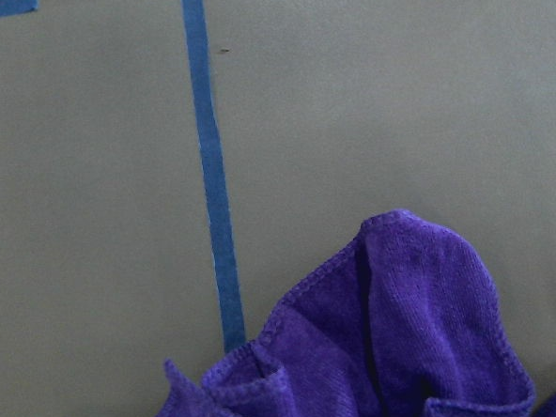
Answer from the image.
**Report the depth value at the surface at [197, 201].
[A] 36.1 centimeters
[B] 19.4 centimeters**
B

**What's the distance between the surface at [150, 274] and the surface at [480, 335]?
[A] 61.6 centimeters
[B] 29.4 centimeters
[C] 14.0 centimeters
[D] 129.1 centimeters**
C

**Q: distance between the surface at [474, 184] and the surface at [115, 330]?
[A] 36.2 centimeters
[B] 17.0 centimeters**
B

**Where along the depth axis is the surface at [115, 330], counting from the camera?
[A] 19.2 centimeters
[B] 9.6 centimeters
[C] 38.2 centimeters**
A

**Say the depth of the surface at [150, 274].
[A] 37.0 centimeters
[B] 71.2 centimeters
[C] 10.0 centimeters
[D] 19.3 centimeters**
D

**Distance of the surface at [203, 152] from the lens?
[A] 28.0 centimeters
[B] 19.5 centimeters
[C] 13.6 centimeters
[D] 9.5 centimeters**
B

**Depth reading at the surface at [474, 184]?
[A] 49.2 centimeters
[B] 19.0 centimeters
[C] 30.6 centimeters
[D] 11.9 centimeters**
B

